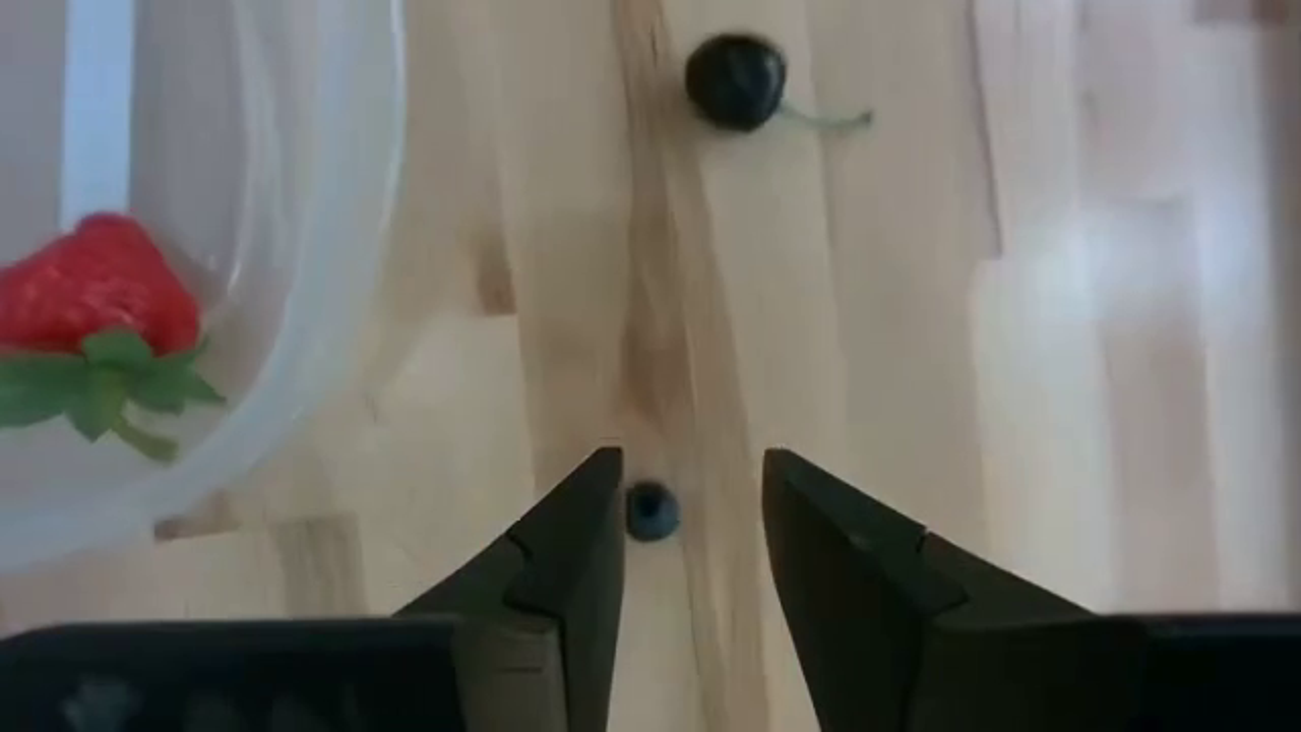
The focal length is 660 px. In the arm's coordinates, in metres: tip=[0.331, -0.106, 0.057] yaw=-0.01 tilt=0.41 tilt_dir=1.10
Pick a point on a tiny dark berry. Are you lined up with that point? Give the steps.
Tiny dark berry: at (651, 511)
Where the gripper would land: (636, 436)
Offset right in the picture ≈ 0.004 m
Offset up in the picture ≈ -0.020 m
Picture right, in the arm's axes = (cos(yaw), sin(yaw)) = (cos(-0.01), sin(-0.01)) = (1.000, -0.010)
Picture up, in the arm's axes = (-sin(yaw), cos(yaw)) = (0.010, 1.000)
Move = offset right * picture right + offset up * picture up = 0.004 * (1.000, -0.010) + (-0.020) * (0.010, 1.000) = (0.004, -0.020) m
Target = tip + move = (0.331, -0.106) + (0.004, -0.020) = (0.335, -0.126) m
Length of the move = sqrt(0.004^2 + (-0.020)^2) = 0.02040 m
Lined up (within 0.02 m)? 0.02040 >= 0.02, so no
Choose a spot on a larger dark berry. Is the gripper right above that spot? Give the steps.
Larger dark berry: at (734, 82)
Where the gripper would land: (636, 436)
Offset right in the picture ≈ 0.020 m
Offset up in the picture ≈ 0.088 m
Picture right, in the arm's axes = (cos(yaw), sin(yaw)) = (cos(-0.01), sin(-0.01)) = (1.000, -0.010)
Picture up, in the arm's axes = (-sin(yaw), cos(yaw)) = (0.010, 1.000)
Move = offset right * picture right + offset up * picture up = 0.020 * (1.000, -0.010) + 0.088 * (0.010, 1.000) = (0.021, 0.088) m
Target = tip + move = (0.331, -0.106) + (0.021, 0.088) = (0.352, -0.018) m
Length of the move = sqrt(0.021^2 + 0.088^2) = 0.090 m
Lined up (within 0.02 m)? 0.090 >= 0.02, so no
